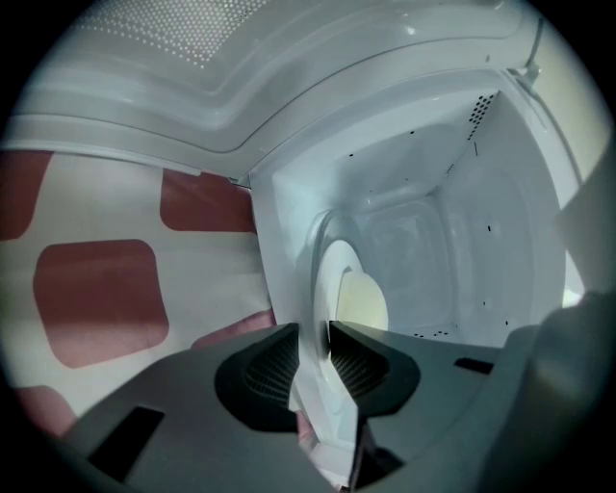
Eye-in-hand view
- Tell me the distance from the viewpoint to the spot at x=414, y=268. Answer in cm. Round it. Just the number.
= 27
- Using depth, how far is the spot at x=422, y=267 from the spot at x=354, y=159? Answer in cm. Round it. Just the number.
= 26
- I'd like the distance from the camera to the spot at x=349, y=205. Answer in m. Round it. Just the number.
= 0.25
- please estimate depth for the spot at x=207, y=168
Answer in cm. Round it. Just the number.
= 9
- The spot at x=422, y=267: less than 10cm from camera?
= Nope.
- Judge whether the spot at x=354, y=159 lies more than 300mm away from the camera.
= Nope.
